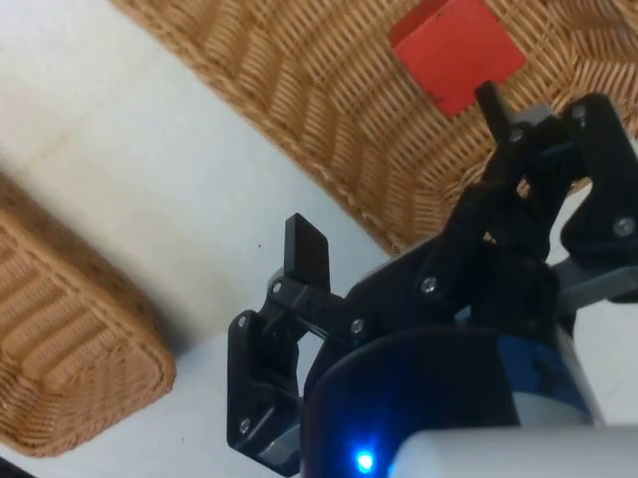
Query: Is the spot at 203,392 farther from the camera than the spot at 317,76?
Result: yes
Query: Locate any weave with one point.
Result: 299,111
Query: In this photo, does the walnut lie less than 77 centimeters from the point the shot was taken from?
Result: walnut not visible
